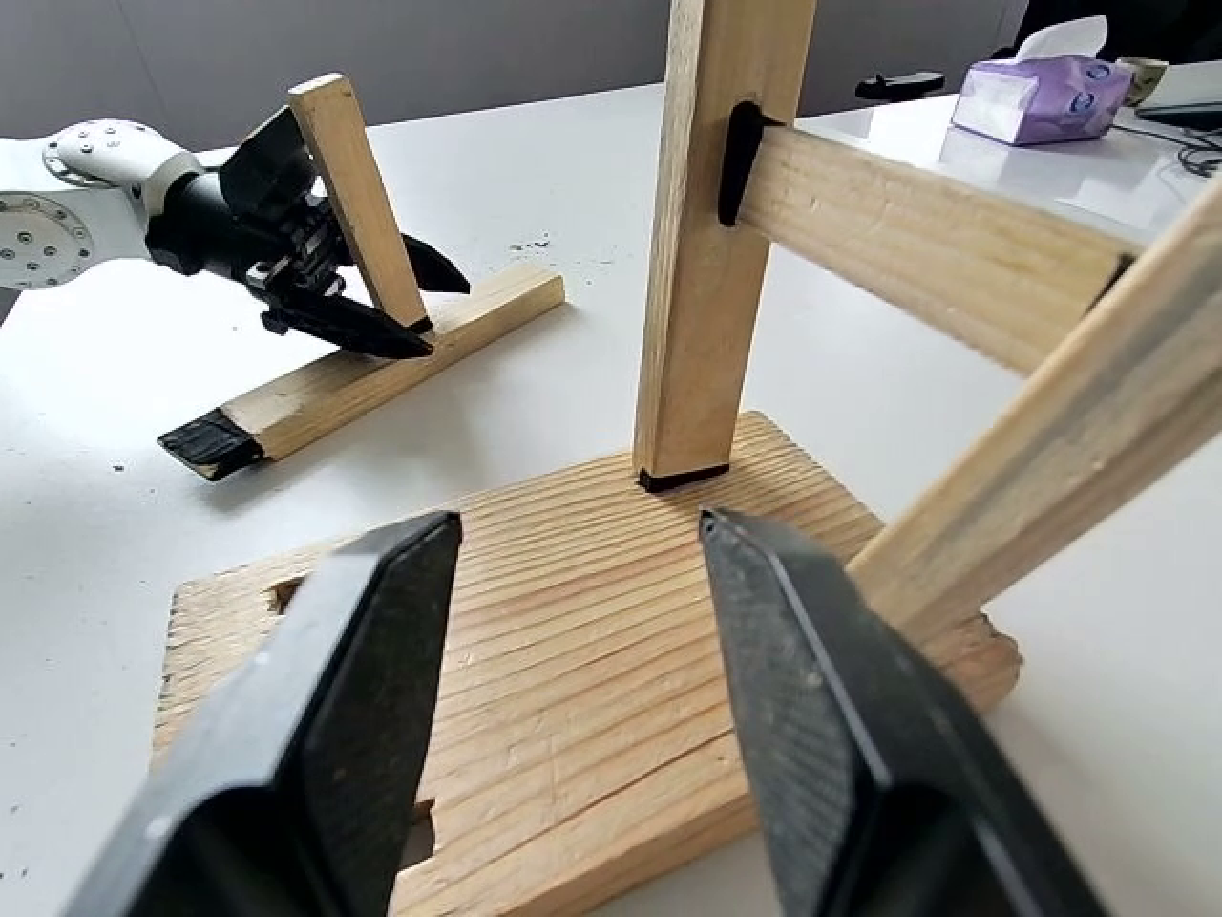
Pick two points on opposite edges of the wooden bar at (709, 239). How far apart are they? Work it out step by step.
True size ≈ 3.5 cm
Endpoints: (653, 230), (766, 249)
Size in the image = sqrt((766 - 653)^2 + (249 - 230)^2) = 115 px
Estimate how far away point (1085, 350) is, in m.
0.08
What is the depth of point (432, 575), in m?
0.09
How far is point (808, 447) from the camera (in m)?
0.25
